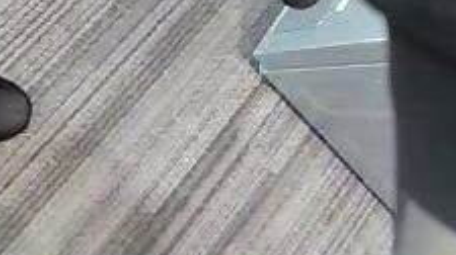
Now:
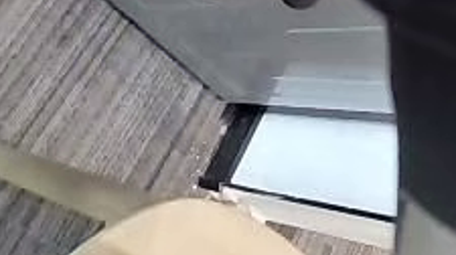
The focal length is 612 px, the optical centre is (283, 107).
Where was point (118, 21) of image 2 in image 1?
[370, 200]
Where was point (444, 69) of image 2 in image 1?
on the gripper
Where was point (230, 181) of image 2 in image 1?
out of view
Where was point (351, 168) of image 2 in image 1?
out of view
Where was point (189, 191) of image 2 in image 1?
out of view
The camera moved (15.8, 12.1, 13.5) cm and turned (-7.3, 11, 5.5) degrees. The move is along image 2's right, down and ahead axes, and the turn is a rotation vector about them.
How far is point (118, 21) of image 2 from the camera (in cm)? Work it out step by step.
Same point in image 1: (370, 200)
Lens distortion: small
Corrected for the turn = (370, 200) rotated by (7.3, -11, -5.5) degrees = (256, 118)
Disparity in x = 256 - 118 = 138 px
Pixels from centre = 256 - 283 = -27 px
Depth = (focal length * move right - pixels from centre * move ahead) / disparity = (612 * 15.8 - (-27) * 13.5) / 138 = (9669.6 - (-364.5)) / 138 = 10034.1 / 138 = 72.7 cm
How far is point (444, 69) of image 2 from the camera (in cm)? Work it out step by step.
Same point in image 1: it moves with the camera, so can't triangulate
Estimated depth ~ 7.0 cm
